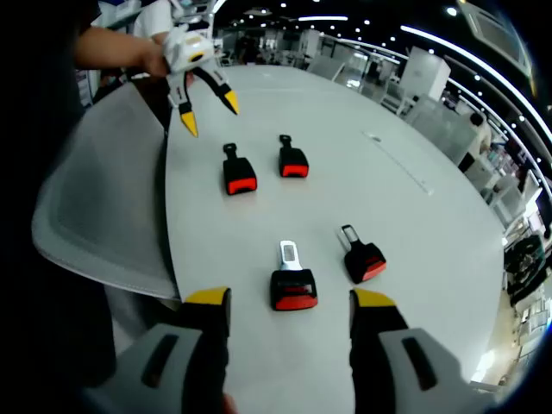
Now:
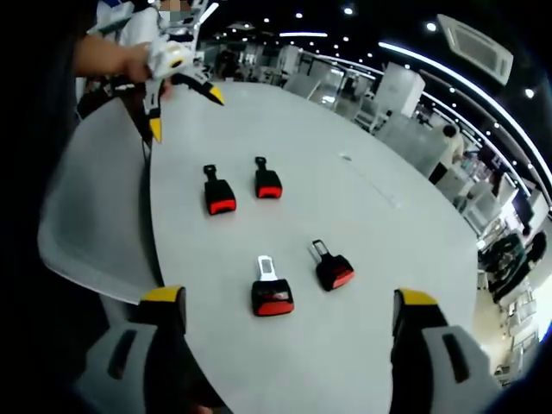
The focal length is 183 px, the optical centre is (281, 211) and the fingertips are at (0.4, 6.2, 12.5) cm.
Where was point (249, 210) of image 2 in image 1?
[272, 190]
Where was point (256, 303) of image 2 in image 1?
[275, 295]
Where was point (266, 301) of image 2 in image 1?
[287, 295]
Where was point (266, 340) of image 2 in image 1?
[285, 336]
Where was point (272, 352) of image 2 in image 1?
[288, 352]
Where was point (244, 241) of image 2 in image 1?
[265, 224]
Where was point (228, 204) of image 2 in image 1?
[249, 184]
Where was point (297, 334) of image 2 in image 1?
[320, 330]
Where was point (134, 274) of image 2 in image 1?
[141, 260]
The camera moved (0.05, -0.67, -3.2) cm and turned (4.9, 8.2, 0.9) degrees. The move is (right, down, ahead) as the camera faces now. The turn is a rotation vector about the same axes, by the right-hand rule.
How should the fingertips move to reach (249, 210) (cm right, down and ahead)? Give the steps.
Match in image 1: (272, 190)
Lens distortion: small
Corrected for the turn = (272, 190) rotated by (-4.9, -8.2, -0.9) degrees = (245, 206)
Disparity in x = 245 − 249 = -4 px, too small to triangulate
Depth by eye ≈ 33.7 cm
Right of the camera ≈ -6.0 cm
Down from the camera ≈ 0.0 cm
Offset = (right, down, depth) − fingertips = (-6.0, 0.0, 33.7) − (0.4, 6.2, 12.5) = (-6.4, -6.2, 21.2) cm
Would closing now pinch that exact spot? no
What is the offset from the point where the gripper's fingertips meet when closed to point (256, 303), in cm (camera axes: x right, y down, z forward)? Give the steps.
Match in image 1: (275, 295)
Lens distortion: too large to triangulate
Depth by eye ≈ 20.7 cm
Right of the camera ≈ -3.2 cm
Down from the camera ≈ 11.5 cm
Offset = (right, down, depth) − fingertips = (-3.2, 11.5, 20.7) − (0.4, 6.2, 12.5) = (-3.6, 5.3, 8.2) cm
Would closing now pinch that exact spot? no
